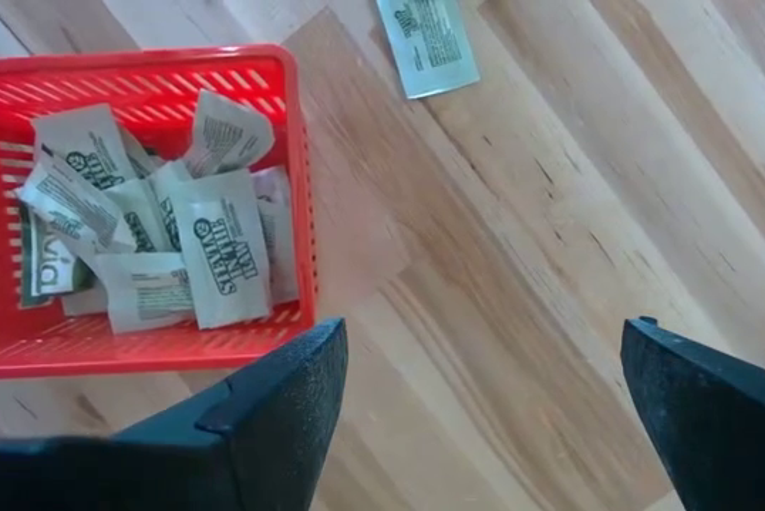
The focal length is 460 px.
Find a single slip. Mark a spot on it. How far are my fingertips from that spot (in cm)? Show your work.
Where the fingertips would meet: at (489, 336), depth ≈ 10.9 cm
Single slip: at (428, 41), depth ≈ 21.3 cm
Ahead = object depth - fingertip depth = 21.3 - 10.9 = 10.4 cm
Right of the fingertips ≈ -1.8 cm
Down from the fingertips ≈ -11.9 cm
Total distance = √(ahead² + right² + down²) = √(10.4² + (-1.8)² + (-11.9)²) = 15.9 cm
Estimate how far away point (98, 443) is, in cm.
4.0
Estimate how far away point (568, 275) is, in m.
0.221
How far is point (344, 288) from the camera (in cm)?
22.2
